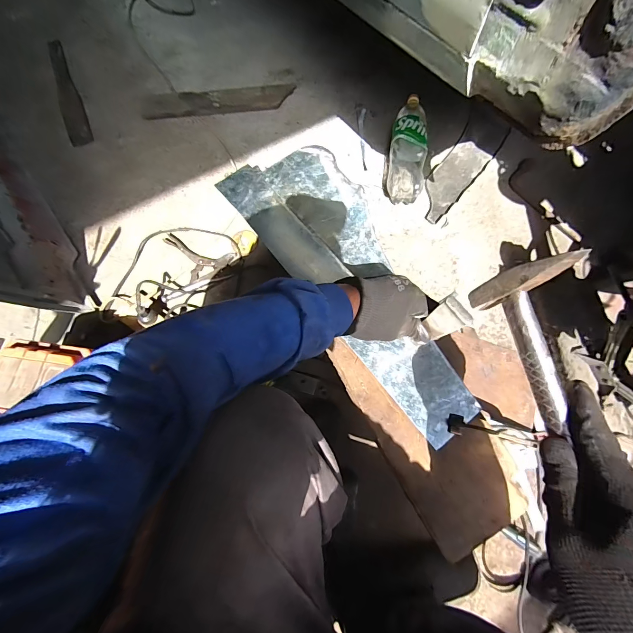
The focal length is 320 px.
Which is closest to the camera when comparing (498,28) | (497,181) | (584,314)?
(498,28)

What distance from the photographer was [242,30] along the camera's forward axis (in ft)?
3.49

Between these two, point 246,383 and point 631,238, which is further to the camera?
point 631,238

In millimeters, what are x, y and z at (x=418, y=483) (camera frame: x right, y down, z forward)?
(145, 238, 453)

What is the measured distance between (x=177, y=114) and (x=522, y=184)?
1.03 metres

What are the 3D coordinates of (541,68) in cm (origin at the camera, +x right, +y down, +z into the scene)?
(25.8, -28.4, 37.9)

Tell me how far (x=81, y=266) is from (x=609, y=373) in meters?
1.25

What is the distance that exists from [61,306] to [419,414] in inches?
30.13

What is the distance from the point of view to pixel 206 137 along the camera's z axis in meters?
0.95

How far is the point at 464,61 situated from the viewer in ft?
1.40

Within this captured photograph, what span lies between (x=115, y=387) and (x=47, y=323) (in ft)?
2.57

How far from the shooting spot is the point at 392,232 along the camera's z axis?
0.89 metres

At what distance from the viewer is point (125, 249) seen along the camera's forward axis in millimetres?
857

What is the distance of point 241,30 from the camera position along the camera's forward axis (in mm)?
1062

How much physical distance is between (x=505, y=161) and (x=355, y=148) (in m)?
0.44

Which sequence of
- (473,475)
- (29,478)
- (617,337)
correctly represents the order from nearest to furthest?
(29,478) < (473,475) < (617,337)

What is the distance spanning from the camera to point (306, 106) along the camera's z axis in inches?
39.66

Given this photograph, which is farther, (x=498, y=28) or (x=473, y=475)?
(x=473, y=475)

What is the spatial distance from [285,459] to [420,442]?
0.27 meters

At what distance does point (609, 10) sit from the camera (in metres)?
0.31

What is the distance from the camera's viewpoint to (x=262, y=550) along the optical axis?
0.25 m

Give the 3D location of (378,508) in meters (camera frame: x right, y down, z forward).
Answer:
(0.136, 0.419, 0.693)

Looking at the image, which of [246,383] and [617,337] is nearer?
[246,383]
